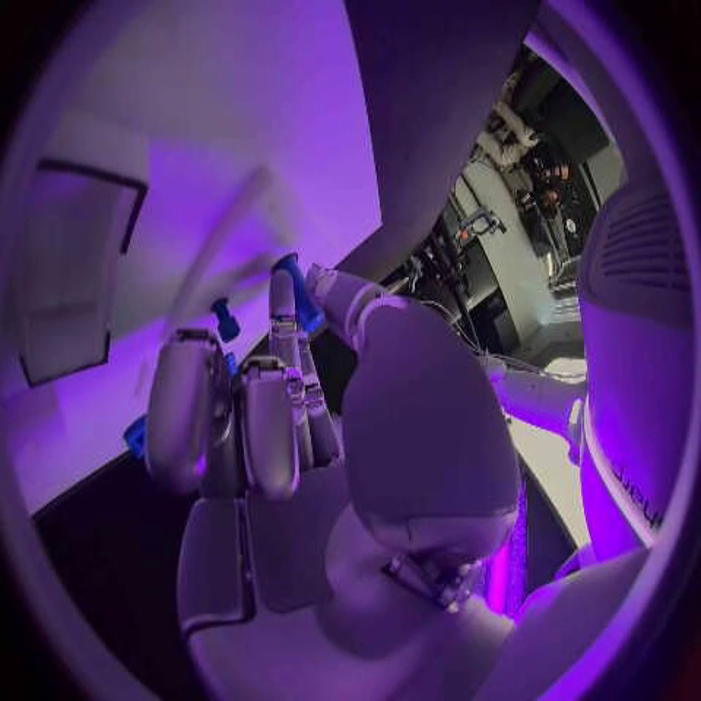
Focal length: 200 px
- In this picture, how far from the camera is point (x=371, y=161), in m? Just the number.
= 0.102
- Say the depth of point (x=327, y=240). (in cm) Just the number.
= 15.5
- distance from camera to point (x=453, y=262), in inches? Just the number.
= 19.9
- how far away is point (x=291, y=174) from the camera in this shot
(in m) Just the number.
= 0.076
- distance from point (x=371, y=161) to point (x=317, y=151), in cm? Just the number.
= 4.6
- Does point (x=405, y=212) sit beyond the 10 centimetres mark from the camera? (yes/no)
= Yes.
